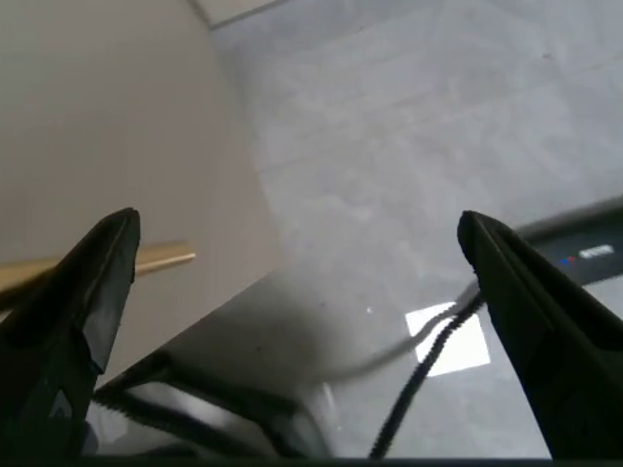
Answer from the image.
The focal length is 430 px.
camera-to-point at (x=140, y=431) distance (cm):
53.0
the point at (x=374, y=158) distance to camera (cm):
74.0
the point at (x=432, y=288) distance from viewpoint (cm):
72.9
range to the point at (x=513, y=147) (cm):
71.2
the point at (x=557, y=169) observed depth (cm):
70.2
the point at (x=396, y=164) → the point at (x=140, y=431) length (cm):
56.1
